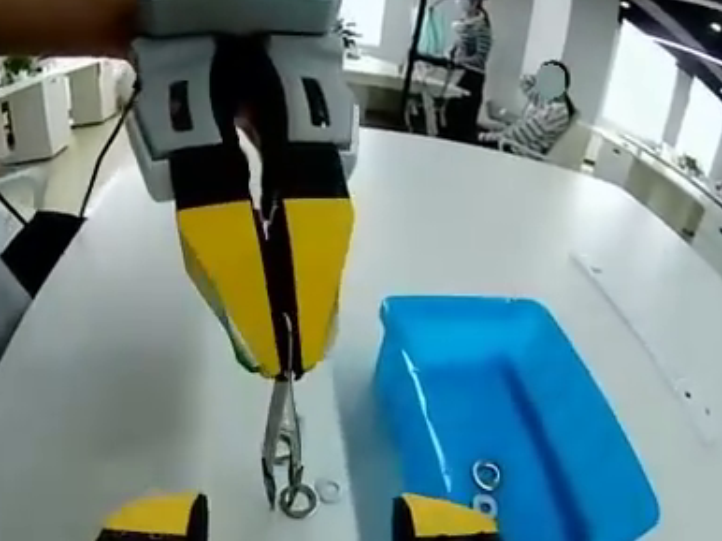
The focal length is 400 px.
Prompt: Could you estimate how far pixel (x=567, y=240) is from the camera?
Response: 50.8 centimeters

Prompt: Which object has the greater depth, the washer at pixel (x=298, y=502) or pixel (x=361, y=326)?
Response: pixel (x=361, y=326)

Prompt: What depth does the camera see pixel (x=436, y=21) at?
Response: 164.0 centimeters

Prompt: What's the camera's distance to pixel (x=296, y=324)?
Response: 9.9 centimeters

Prompt: Measure how far the washer at pixel (x=298, y=502) and pixel (x=361, y=326) are from each other.
Response: 14.0 centimeters

Prompt: Pick the nearer of pixel (x=547, y=182) and pixel (x=354, y=470).
Response: pixel (x=354, y=470)

